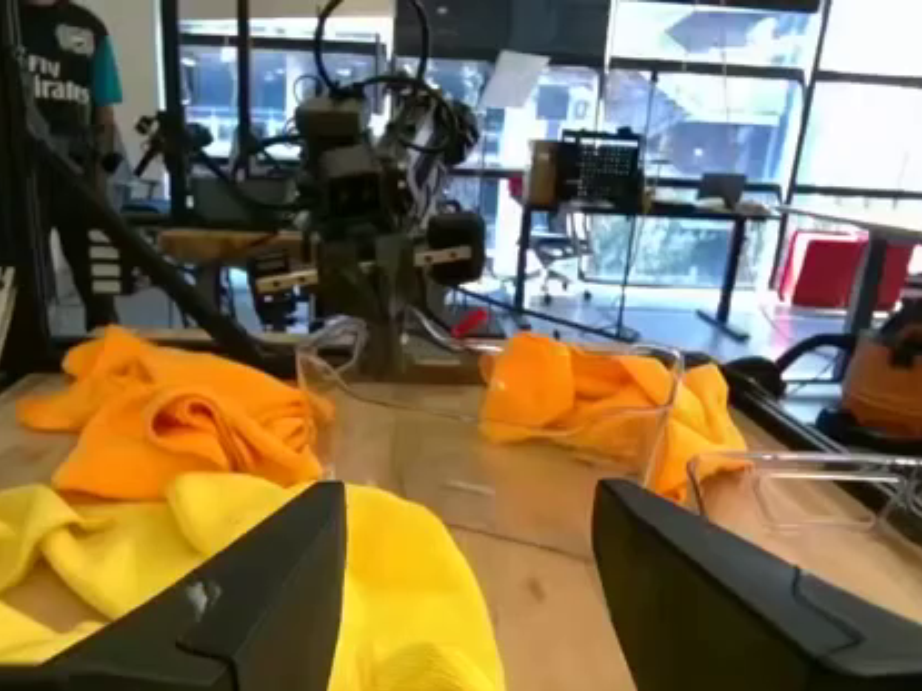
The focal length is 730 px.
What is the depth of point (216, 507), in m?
0.46
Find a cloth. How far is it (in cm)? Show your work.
Location: (569, 392)
Opposite edges: (484, 396), (742, 441)
Apparent size = √((742 - 484)² + (441 - 396)²) = 262 px
True size ≈ 21.9 cm
Depth = focal length · true size / apparent size = 730 · 21.9 / 262 = 61.0 cm
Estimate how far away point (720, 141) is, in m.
3.98
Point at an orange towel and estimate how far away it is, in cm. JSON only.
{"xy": [174, 412], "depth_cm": 54.5}
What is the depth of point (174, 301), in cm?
84.7
